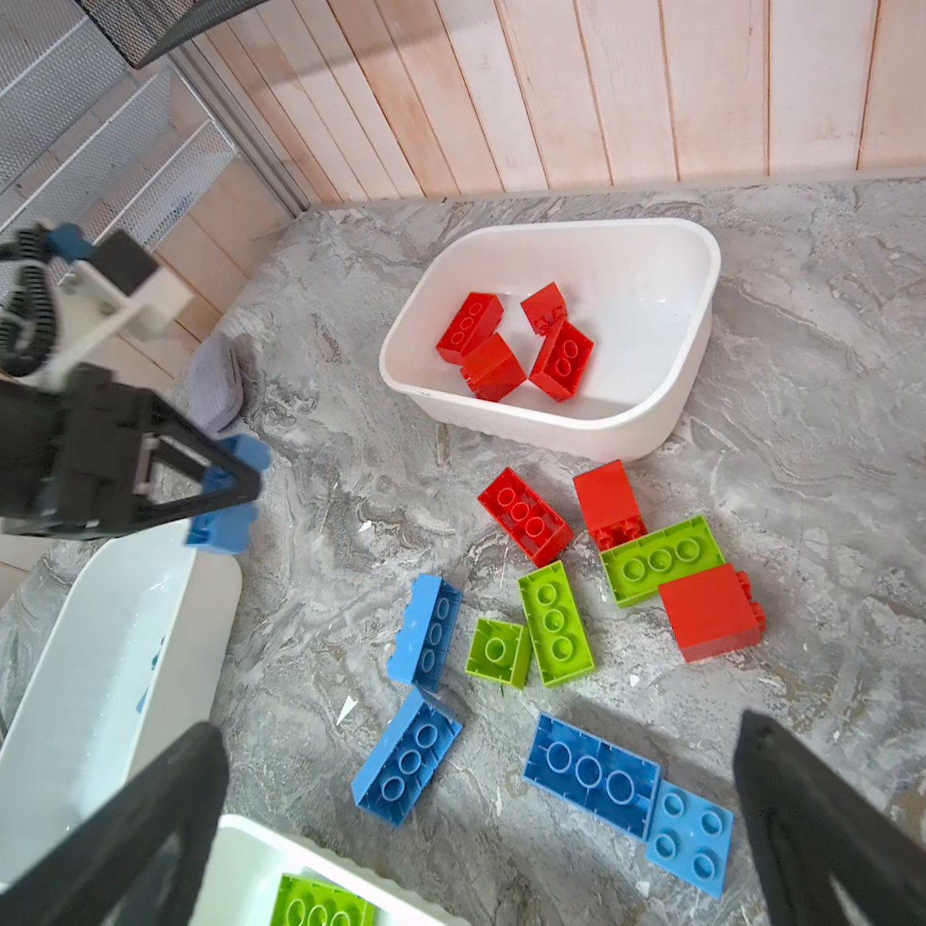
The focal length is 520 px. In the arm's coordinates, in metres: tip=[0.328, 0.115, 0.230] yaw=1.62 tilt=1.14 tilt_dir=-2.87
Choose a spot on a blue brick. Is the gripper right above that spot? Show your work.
Blue brick: at (577, 766)
Where the gripper would land: (654, 808)
Offset right in the image: about -0.034 m
Offset up in the image: about 0.018 m
Image right, in the arm's axes = (cos(yaw), sin(yaw)) = (cos(1.62), sin(1.62)) = (-0.049, 0.999)
Image up, in the arm's axes = (-sin(yaw), cos(yaw)) = (-0.999, -0.049)
Move = offset right * image right + offset up * image up = -0.034 * (-0.049, 0.999) + 0.018 * (-0.999, -0.049) = (-0.016, -0.035) m
New position = tip + move = (0.328, 0.115) + (-0.016, -0.035) = (0.312, 0.080) m
Length of the move = sqrt((-0.016)^2 + (-0.035)^2) = 0.038 m
Lined up (within 0.02 m)? 0.038 >= 0.02, so no
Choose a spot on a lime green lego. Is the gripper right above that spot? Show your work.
Lime green lego: at (670, 554)
Where the gripper would land: (654, 808)
Offset right in the image: about 0.031 m
Offset up in the image: about 0.115 m
Image right, in the arm's axes = (cos(yaw), sin(yaw)) = (cos(1.62), sin(1.62)) = (-0.049, 0.999)
Image up, in the arm's axes = (-sin(yaw), cos(yaw)) = (-0.999, -0.049)
Move = offset right * image right + offset up * image up = 0.031 * (-0.049, 0.999) + 0.115 * (-0.999, -0.049) = (-0.116, 0.025) m
New position = tip + move = (0.328, 0.115) + (-0.116, 0.025) = (0.212, 0.140) m
Length of the move = sqrt((-0.116)^2 + 0.025^2) = 0.119 m
Lined up (within 0.02 m)? 0.119 >= 0.02, so no
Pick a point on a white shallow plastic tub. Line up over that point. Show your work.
White shallow plastic tub: at (633, 272)
Where the gripper would land: (654, 808)
Offset right in the image: about 0.054 m, after correcting for the viewing angle (in raw pixels, the point is left of the landing spot)
Offset up in the image: about 0.322 m
Image right, in the arm's axes = (cos(yaw), sin(yaw)) = (cos(1.62), sin(1.62)) = (-0.049, 0.999)
Image up, in the arm's axes = (-sin(yaw), cos(yaw)) = (-0.999, -0.049)
Move = offset right * image right + offset up * image up = 0.054 * (-0.049, 0.999) + 0.322 * (-0.999, -0.049) = (-0.324, 0.038) m
New position = tip + move = (0.328, 0.115) + (-0.324, 0.038) = (0.004, 0.153) m
Length of the move = sqrt((-0.324)^2 + 0.038^2) = 0.326 m
Already lined up (within 0.02 m)? 0.326 >= 0.02, so no
